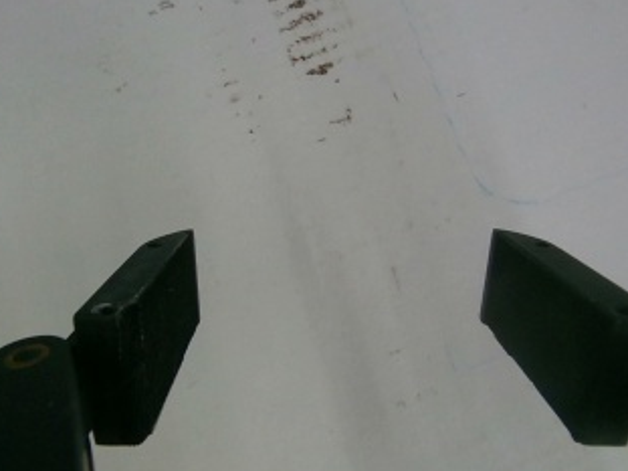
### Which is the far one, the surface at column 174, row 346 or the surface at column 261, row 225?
Looks like the surface at column 261, row 225.

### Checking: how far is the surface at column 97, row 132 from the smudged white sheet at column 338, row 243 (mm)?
Just about 154 mm.

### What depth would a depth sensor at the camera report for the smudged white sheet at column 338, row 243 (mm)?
Close to 247 mm.

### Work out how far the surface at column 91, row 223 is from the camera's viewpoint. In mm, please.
About 244 mm from the camera.

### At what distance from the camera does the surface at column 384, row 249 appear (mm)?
Somewhere near 248 mm.

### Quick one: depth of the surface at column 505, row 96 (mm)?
About 263 mm from the camera.

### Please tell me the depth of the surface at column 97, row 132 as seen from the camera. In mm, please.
Around 251 mm.

